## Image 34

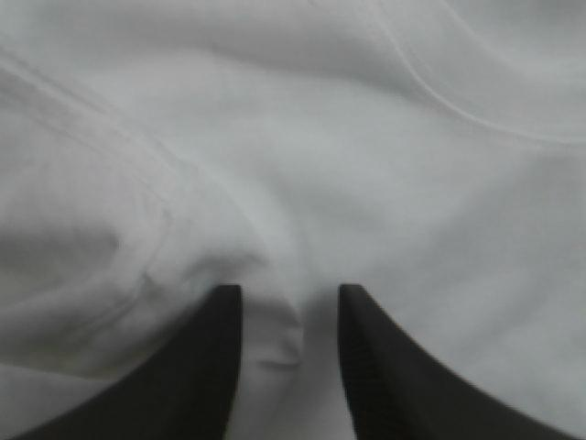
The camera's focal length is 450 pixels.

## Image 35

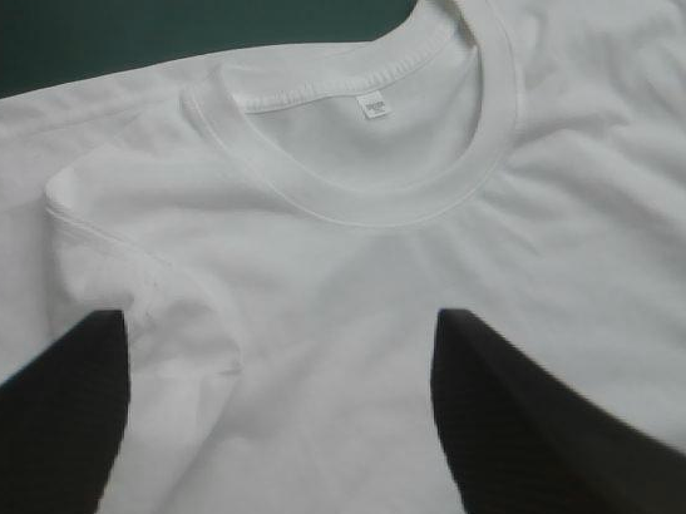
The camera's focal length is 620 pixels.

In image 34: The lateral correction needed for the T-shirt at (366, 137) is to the right.
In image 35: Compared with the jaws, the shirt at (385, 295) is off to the right.
